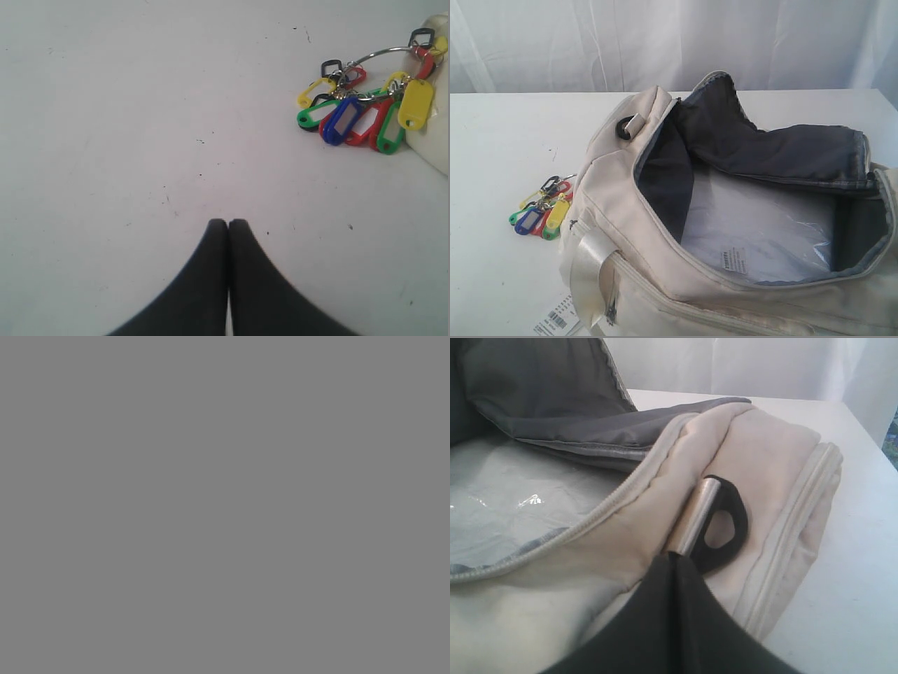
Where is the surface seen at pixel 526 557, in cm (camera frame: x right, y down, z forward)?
(-5.5, 2.5, 13.0)

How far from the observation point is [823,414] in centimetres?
65.2

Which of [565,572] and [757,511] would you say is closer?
[565,572]

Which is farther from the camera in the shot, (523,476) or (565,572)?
(523,476)

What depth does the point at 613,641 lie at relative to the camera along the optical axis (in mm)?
68

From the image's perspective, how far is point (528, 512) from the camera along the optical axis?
0.286 m

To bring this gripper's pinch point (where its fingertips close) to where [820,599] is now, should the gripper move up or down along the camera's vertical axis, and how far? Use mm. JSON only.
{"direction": "down", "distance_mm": 65}

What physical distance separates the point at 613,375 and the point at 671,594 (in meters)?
0.461

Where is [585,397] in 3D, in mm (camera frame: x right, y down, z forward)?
(-118, -128, 469)

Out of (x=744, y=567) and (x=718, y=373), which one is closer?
(x=744, y=567)

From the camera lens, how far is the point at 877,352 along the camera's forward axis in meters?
0.703

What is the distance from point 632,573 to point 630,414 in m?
0.231

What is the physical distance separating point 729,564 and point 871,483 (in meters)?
0.396

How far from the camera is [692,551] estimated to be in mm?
154

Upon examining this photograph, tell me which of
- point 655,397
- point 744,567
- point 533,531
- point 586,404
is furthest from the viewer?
point 655,397

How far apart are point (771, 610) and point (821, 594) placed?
0.204 m

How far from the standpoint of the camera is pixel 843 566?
34.8 centimetres

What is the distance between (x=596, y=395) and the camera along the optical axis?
485mm

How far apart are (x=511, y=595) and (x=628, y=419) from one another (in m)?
0.230

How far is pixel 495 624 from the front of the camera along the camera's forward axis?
116 millimetres

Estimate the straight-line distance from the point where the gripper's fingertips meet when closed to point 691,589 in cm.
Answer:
2.9

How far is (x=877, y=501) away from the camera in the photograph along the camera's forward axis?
0.433 meters

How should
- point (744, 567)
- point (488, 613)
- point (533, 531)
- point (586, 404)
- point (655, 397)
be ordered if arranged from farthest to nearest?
point (655, 397) > point (586, 404) > point (533, 531) > point (744, 567) > point (488, 613)

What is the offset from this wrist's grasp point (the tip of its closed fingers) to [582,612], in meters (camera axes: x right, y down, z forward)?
(-0.031, 0.010, 0.001)

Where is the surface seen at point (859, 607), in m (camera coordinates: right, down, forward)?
(0.165, 0.103, 0.310)

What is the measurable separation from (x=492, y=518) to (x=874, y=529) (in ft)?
1.275

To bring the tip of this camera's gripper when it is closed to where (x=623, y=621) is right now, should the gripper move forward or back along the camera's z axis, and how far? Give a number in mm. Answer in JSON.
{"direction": "back", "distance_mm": 44}
